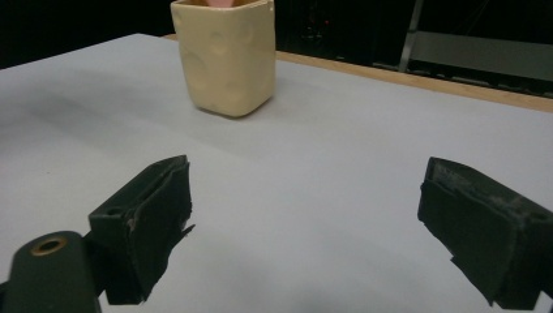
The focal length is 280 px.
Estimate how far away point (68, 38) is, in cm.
71.3
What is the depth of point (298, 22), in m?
1.584
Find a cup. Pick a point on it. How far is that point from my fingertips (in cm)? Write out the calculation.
Where the fingertips would meet: pixel (298, 172), depth ~ 11.2 cm
Cup: pixel (224, 35), depth ~ 25.2 cm
Ahead = object depth - fingertip depth = 25.2 - 11.2 = 14.0 cm
Right of the fingertips ~ -5.4 cm
Down from the fingertips ~ -11.4 cm
Straight-line distance = sqrt(ahead**2 + right**2 + down**2) = sqrt(14.0**2 + (-5.4)**2 + (-11.4)**2) = 18.8 cm
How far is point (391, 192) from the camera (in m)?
0.217
